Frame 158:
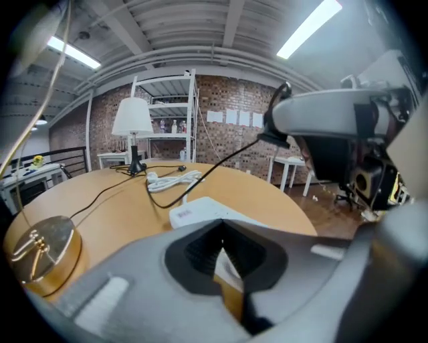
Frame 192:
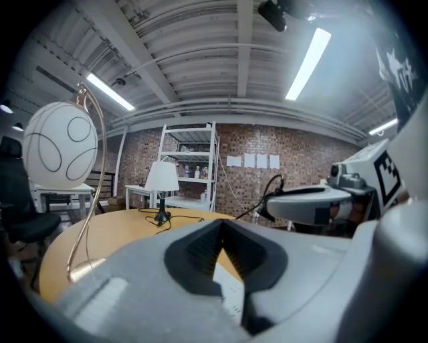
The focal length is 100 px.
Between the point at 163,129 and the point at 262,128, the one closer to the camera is the point at 163,129.
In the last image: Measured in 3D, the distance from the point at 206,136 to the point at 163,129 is 2.5 feet.
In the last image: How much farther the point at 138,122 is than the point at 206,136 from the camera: 1.9 feet.
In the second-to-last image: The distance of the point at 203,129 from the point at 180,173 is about 4.7 feet.
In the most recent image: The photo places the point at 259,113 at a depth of 6.3 feet.
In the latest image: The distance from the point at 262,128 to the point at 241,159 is 2.7 feet.
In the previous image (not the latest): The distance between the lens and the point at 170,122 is 5.2 feet.
